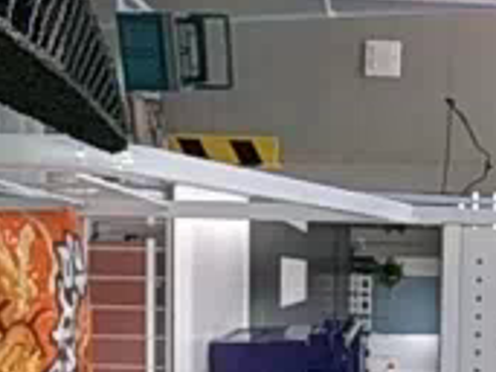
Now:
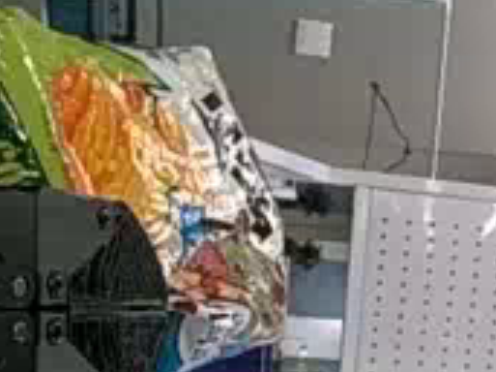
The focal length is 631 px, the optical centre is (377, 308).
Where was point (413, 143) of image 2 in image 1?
[494, 157]
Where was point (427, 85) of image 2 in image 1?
out of view
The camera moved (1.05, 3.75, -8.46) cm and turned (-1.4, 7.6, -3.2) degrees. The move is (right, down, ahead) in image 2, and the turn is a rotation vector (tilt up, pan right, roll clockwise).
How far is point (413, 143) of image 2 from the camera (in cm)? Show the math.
Same point in image 1: (494, 157)
Lens distortion: small
Corrected for the turn = (494, 157) rotated by (1.4, -7.6, 3.2) degrees = (418, 148)
Shift in x = 418 − 413 = 5 px, too small to triangulate
Depth by eye ≈ 233.5 cm
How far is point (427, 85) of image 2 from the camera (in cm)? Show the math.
Same point in image 1: out of view, so can't triangulate
Depth by eye ≈ 232.0 cm
